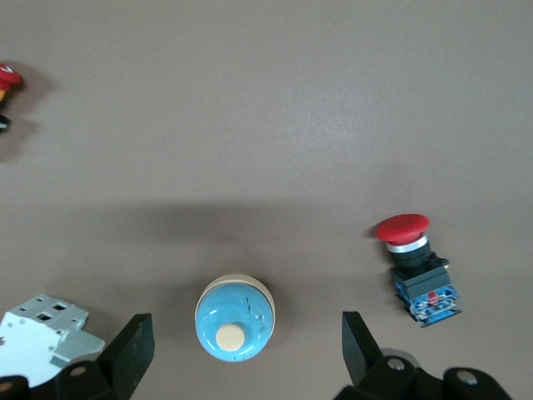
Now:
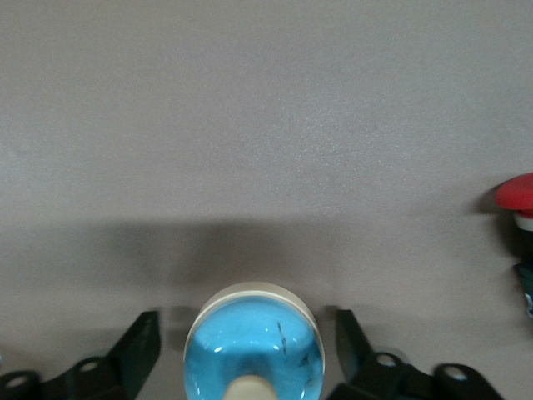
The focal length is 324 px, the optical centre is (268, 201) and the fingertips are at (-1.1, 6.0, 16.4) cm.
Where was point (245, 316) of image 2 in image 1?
[229, 294]
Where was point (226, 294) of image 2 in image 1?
[220, 281]
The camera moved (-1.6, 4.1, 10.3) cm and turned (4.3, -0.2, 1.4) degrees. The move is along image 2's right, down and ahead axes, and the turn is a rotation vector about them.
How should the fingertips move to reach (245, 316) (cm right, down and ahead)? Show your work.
Match in image 1: (229, 294)
Lens distortion: small, but there's too little parallax to triangulate reliably
Depth by eye: about 13.0 cm
Right of the camera = (x - centre x) * depth / focal length = (245 - 268) * 13.0 / 324 = -0.9 cm
Down from the camera = (y - centre y) * depth / focal length = (316 - 201) * 13.0 / 324 = 4.6 cm
Offset = (right, down, depth) - fingertips = (-0.9, 4.6, 13.0) - (-1.1, 6.0, 16.4) = (0.2, -1.4, -3.4) cm
Between the fingers? maybe
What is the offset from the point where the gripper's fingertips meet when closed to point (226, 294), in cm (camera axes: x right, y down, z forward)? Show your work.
Match in image 1: (220, 281)
Lens distortion: small, but there's too little parallax to triangulate reliably
Depth by eye: about 14.8 cm
Right of the camera = (x - centre x) * depth / focal length = (226 - 268) * 14.8 / 324 = -1.9 cm
Down from the camera = (y - centre y) * depth / focal length = (294 - 201) * 14.8 / 324 = 4.2 cm
Offset = (right, down, depth) - fingertips = (-1.9, 4.2, 14.8) - (-1.1, 6.0, 16.4) = (-0.8, -1.8, -1.6) cm
Between the fingers? no
